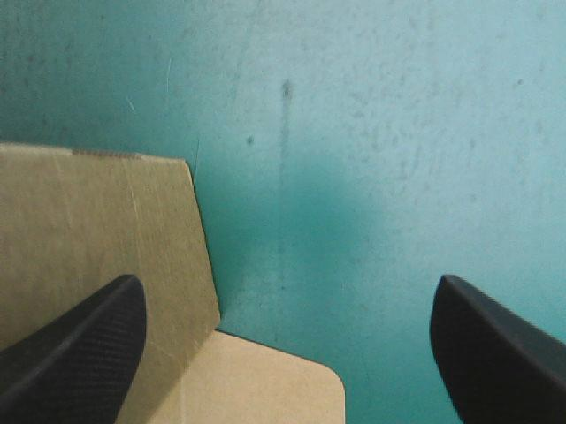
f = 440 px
Can you tell how far the bare teal-green desk at (371,132) is from the camera in inches? Tell me briefly.
Answer:
Roughly 10.1 inches.
Quick check: how far is the bare teal-green desk at (371,132) from point (66,14) in inches? Tell me briefly.
Answer:
approx 7.7 inches
Where along the depth axis is point (85,71), counting from the camera in inches? Tell me briefly.
Answer:
Looks like 10.5 inches.
What's the z-distance of point (487,28) from the camera in inches? Tell me briefly.
Answer:
Around 9.8 inches.
distance camera point (66,14)
Measure in inches. Answer in a sentence.
Answer:
I'd estimate 10.4 inches.
Is the gap between the camera and point (45,55) smaller than 8 inches? Reply YES or NO.
Answer:
NO
Give an estimate of the distance between point (328,343) and point (45,55). Measure in inches. Tell me briefly.
Answer:
Estimated: 9.6 inches.
